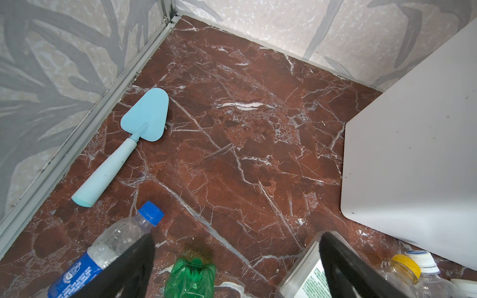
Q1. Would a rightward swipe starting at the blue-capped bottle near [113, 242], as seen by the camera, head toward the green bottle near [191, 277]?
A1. yes

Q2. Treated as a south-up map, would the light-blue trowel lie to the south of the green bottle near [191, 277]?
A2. yes

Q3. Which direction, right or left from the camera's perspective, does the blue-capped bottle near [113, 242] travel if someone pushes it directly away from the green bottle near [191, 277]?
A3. left

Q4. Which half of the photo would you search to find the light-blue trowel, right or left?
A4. left

